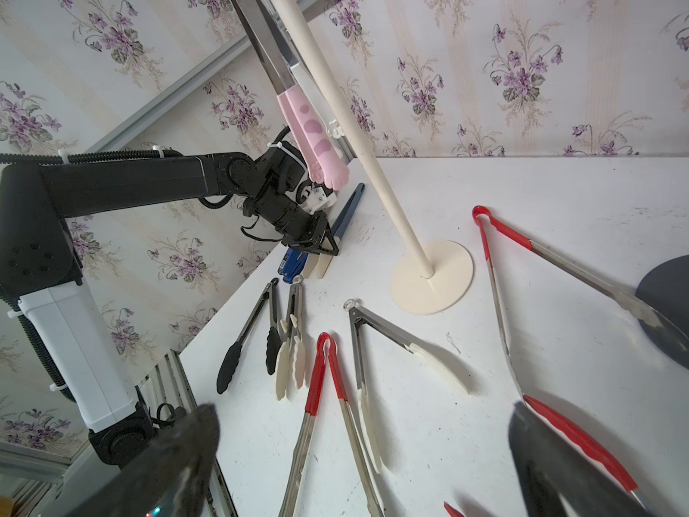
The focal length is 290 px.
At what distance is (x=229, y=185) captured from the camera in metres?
0.450

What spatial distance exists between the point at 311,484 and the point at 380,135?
745mm

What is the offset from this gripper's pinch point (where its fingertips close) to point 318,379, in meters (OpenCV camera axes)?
(-0.043, 0.121, 0.348)

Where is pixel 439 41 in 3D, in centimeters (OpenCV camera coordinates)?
(18.0, -38.3, 53.8)

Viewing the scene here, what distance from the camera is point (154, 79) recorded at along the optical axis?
0.632 meters

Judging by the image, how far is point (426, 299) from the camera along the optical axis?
447mm

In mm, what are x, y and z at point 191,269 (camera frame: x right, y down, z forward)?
(-387, 25, 759)

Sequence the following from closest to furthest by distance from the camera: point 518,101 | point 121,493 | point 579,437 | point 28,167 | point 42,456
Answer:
point 121,493, point 579,437, point 28,167, point 518,101, point 42,456

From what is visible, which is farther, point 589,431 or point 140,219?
point 140,219

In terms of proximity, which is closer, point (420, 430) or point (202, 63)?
point (420, 430)

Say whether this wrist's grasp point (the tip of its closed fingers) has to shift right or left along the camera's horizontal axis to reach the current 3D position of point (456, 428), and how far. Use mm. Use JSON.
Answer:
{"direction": "right", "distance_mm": 122}

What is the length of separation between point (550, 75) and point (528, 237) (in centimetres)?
26.2

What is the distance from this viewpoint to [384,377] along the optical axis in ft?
1.332

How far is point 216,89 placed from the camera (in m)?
0.703

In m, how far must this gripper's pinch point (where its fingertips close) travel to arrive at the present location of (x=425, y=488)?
0.286

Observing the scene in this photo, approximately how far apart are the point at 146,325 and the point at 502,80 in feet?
3.000

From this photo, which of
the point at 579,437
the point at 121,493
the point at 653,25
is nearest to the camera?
the point at 121,493

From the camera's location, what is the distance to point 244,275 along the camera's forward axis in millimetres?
843

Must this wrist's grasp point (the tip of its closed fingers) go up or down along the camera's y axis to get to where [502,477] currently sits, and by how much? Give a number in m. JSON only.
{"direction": "down", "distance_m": 0.149}

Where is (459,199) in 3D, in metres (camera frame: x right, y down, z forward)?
(0.224, -0.107, 0.551)

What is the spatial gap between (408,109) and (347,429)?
2.091ft

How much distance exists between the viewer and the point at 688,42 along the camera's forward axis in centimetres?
34.1

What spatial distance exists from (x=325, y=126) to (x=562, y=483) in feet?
0.967

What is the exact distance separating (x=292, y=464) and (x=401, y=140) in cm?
70.2

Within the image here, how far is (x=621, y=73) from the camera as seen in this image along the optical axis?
40.1 centimetres

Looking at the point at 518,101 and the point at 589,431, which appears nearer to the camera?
the point at 589,431

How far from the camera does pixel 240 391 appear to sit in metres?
0.539
